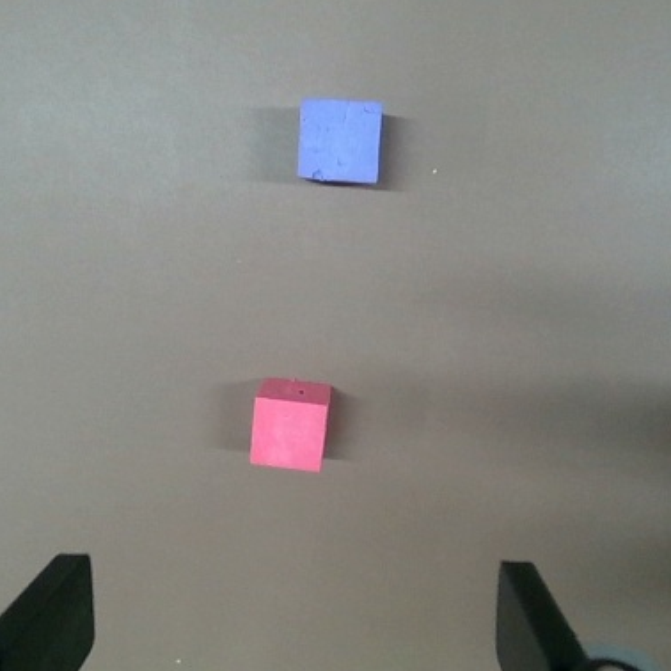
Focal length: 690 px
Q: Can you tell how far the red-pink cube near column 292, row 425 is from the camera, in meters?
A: 0.569
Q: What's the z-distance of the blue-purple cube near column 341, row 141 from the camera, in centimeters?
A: 51.9
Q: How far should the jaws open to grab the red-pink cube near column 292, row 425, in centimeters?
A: 6.5
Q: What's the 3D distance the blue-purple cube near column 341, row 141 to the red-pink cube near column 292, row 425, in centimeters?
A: 23.0
